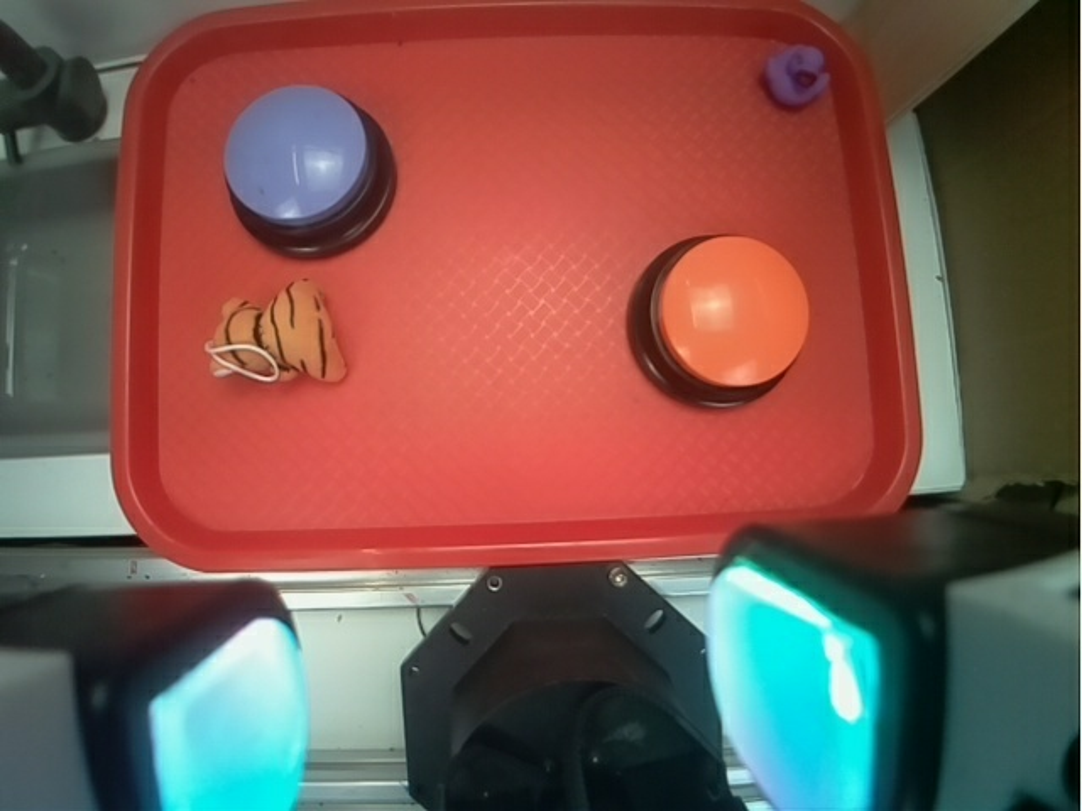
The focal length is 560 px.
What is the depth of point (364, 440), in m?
0.29
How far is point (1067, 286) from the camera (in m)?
0.24
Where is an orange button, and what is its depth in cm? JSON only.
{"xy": [734, 299], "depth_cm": 26.0}
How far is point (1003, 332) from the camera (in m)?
0.28
